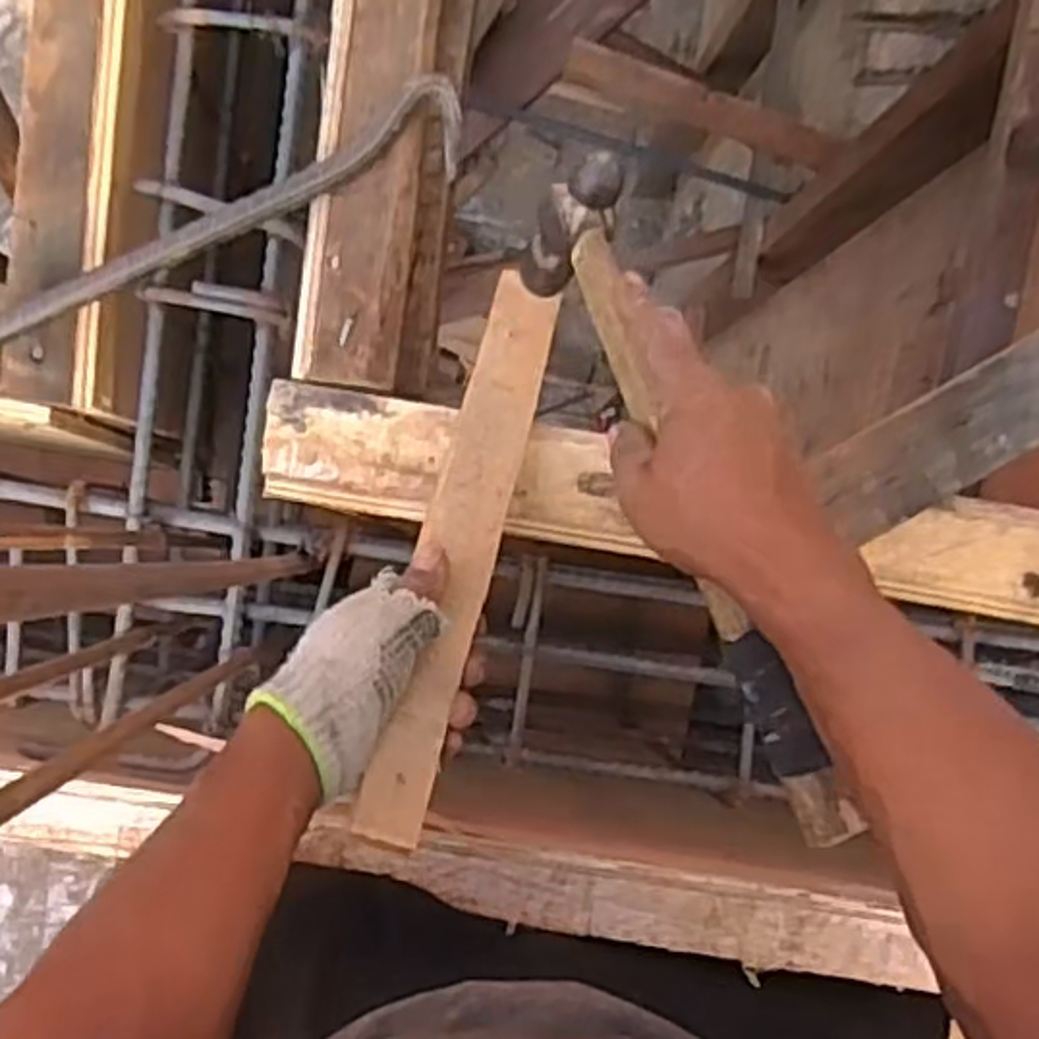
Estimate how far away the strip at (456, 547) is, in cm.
59.3
